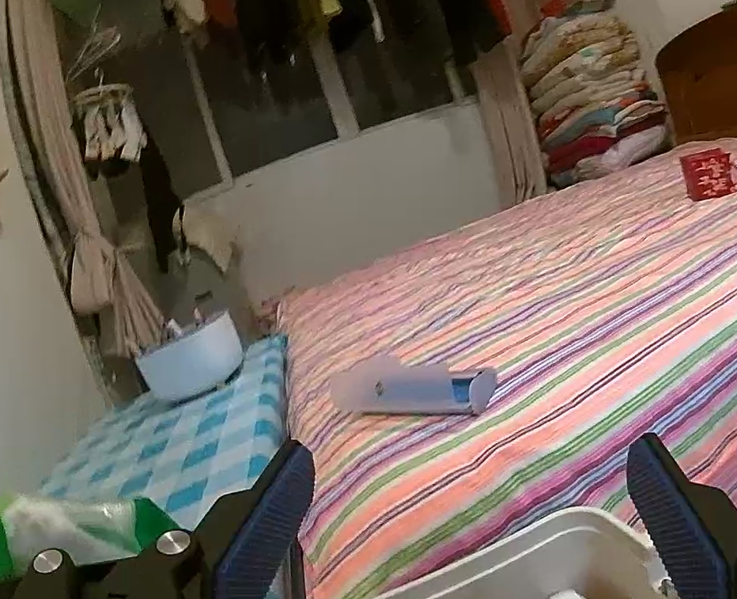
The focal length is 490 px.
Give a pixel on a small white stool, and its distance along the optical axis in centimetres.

I can't tell, because I don't see any small white stool.

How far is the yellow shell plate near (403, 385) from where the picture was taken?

This image doesn't seem to have a yellow shell plate in it.

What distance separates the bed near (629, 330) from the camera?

Roughly 41.3 cm from the viewpoint.

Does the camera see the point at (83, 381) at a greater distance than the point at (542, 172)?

no

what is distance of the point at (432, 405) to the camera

Somewhere near 40.3 cm.

